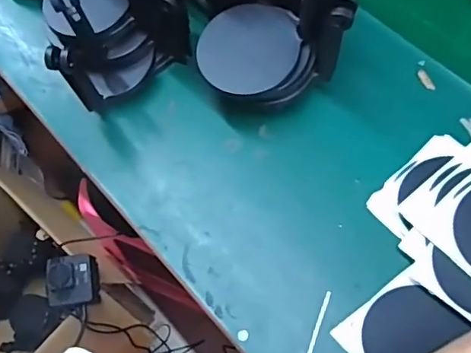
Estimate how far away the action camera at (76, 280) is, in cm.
80.3
